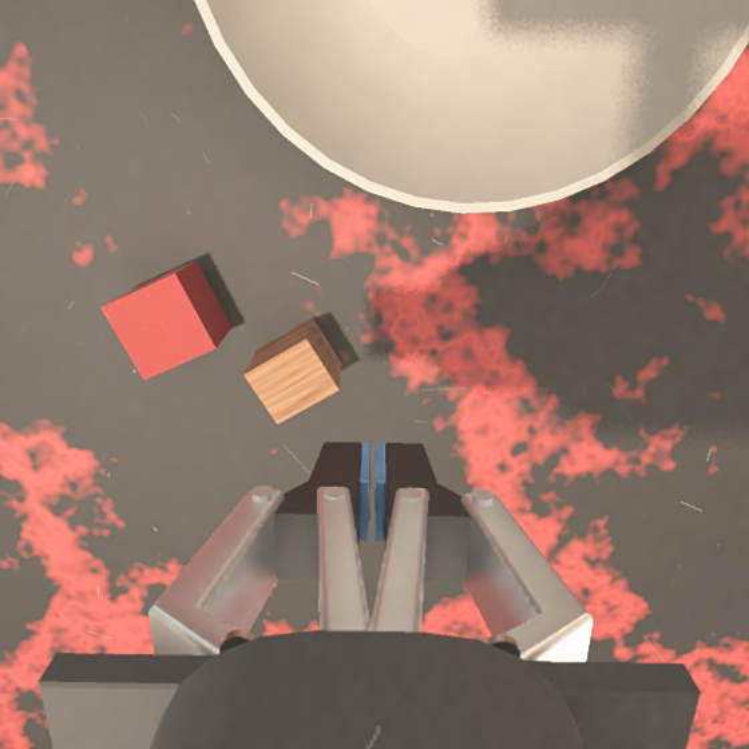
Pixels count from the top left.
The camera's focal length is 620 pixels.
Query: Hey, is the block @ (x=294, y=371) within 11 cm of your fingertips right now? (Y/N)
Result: Y
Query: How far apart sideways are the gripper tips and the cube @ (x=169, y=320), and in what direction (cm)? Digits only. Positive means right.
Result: -7.5
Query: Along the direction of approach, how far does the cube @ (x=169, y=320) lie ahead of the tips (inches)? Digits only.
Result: 3.0
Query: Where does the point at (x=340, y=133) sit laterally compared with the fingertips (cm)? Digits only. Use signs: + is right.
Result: -1.1
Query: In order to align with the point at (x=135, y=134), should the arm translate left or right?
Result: left
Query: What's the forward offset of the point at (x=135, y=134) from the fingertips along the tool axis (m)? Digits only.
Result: 0.108
